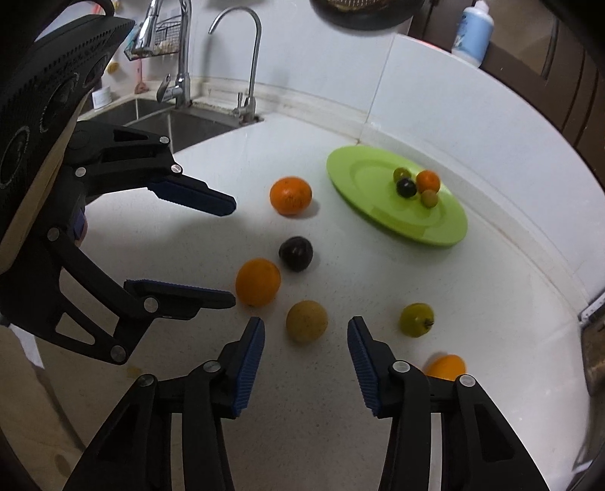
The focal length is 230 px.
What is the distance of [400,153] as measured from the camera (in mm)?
372

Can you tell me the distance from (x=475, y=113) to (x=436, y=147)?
0.104 m

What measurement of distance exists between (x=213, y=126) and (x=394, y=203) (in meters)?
0.407

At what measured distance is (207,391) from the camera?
0.061 metres

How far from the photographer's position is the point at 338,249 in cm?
21.5

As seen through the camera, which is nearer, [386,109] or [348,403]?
[348,403]

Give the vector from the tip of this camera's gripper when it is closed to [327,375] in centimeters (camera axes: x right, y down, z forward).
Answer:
(1.3, 4.1, 1.3)

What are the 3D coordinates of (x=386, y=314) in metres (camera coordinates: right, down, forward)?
(0.067, 0.045, 0.181)

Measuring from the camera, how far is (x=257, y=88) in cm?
43.4

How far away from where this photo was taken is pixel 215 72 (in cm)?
45.7

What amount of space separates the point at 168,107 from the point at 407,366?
0.739 metres

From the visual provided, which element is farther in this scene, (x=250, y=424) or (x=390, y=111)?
(x=390, y=111)

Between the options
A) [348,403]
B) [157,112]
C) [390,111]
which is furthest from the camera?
[157,112]

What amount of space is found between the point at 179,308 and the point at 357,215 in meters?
0.208

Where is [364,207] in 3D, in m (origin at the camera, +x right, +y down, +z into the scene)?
(0.062, -0.055, 0.238)

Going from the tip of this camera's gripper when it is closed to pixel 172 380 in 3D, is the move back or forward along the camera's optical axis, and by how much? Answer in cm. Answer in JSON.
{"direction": "back", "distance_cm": 6.2}

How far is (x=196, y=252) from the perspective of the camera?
7.22 inches

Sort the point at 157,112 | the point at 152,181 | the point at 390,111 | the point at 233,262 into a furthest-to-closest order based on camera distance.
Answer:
the point at 157,112 → the point at 390,111 → the point at 233,262 → the point at 152,181

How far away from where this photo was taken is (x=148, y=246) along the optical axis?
0.177 metres

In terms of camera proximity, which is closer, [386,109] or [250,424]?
[250,424]

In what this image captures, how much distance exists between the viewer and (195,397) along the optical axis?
5.8cm

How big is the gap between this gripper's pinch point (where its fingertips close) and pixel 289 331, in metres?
0.026

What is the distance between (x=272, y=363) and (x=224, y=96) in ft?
2.102

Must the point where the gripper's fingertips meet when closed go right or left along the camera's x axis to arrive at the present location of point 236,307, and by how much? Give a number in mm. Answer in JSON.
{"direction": "left", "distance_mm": 51}

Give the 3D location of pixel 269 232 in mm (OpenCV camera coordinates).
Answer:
(-34, -26, 213)

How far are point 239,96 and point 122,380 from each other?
46.0cm

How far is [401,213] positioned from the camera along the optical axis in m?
0.266
